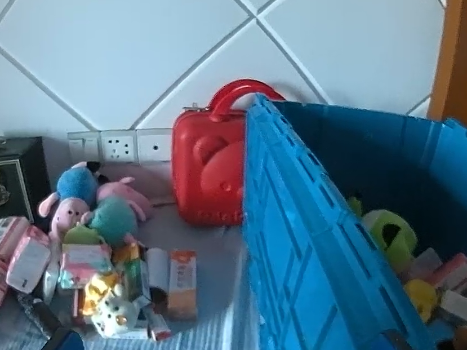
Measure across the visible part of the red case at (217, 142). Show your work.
Physical span: about 30.7 cm
Edges: (189, 223), (240, 79)
Span in pixels = sqrt((240 - 189)^2 + (223 - 79)^2) = 153 px
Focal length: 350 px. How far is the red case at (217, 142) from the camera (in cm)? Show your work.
Depth = focal length * physical span / span in pixels = 350 * 30.7 / 153 = 70.2 cm
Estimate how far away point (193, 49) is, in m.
0.639
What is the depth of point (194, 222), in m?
0.711
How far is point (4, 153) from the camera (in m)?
0.604
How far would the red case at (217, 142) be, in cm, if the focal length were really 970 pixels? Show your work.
Depth = focal length * physical span / span in pixels = 970 * 30.7 / 153 = 194.6 cm
